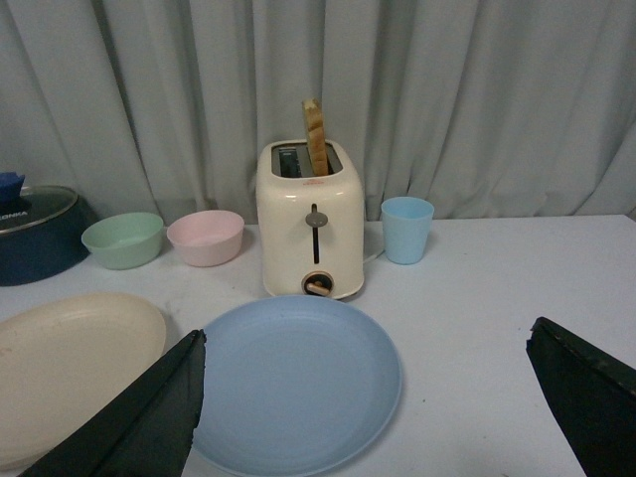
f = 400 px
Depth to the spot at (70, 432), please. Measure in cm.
36

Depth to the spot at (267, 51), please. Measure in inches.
21

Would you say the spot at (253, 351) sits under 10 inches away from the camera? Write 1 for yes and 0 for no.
0

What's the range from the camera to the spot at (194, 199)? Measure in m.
0.68

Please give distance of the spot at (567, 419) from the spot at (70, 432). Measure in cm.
41

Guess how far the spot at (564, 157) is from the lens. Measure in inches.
25

